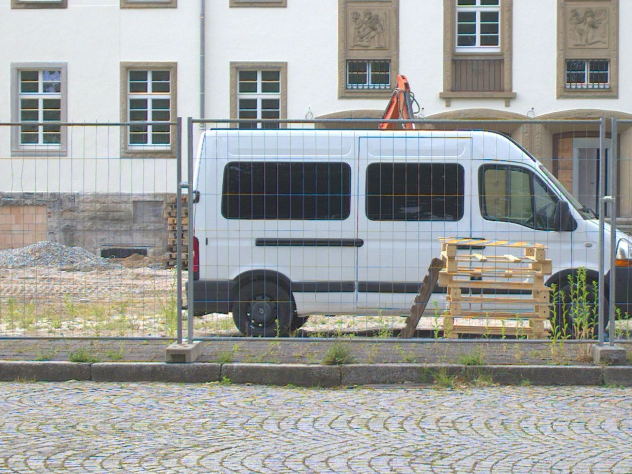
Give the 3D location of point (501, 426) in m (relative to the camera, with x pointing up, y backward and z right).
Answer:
(-1.19, -11.62, 1.16)

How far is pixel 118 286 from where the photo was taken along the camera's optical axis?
3317 centimetres

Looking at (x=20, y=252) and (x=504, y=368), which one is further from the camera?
(x=20, y=252)

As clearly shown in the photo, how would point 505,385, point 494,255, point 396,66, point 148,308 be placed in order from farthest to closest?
point 396,66
point 148,308
point 494,255
point 505,385

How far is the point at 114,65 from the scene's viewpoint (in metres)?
50.1

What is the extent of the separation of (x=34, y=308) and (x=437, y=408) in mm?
15502

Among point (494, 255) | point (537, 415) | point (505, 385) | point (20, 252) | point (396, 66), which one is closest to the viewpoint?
point (537, 415)

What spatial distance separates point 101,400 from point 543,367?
3805mm

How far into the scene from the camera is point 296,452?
33.9 ft

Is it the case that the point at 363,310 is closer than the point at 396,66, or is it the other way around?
the point at 363,310

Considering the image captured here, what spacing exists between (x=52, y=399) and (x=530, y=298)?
27.7 ft

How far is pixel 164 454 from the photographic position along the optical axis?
10.3 metres

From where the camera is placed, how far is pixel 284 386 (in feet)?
49.5

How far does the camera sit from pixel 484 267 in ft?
67.9

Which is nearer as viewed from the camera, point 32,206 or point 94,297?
point 94,297

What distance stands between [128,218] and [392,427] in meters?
39.1

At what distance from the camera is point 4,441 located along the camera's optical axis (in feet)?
35.9

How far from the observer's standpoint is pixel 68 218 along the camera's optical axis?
5036cm

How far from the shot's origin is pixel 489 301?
60.0 feet

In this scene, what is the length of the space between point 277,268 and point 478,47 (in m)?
29.2

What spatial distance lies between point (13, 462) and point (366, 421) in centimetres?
256

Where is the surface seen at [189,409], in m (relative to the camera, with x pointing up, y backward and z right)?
(-1.17, -12.64, -0.86)

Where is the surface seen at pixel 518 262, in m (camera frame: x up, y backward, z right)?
(-0.29, -20.68, 2.27)
